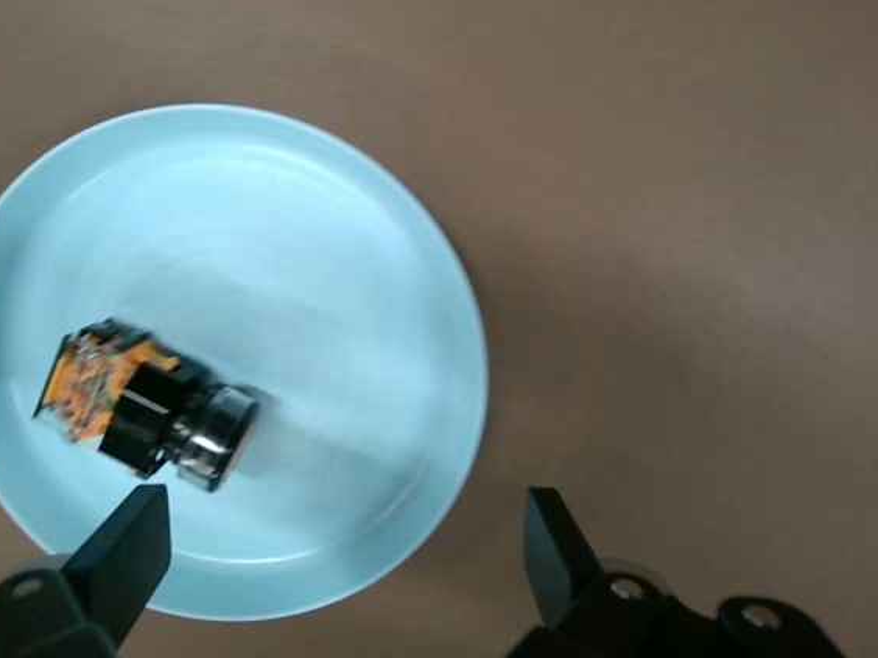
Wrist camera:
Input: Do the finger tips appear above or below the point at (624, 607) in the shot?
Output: Above
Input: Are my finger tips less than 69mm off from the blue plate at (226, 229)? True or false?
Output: False
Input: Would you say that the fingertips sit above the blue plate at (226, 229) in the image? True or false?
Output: False
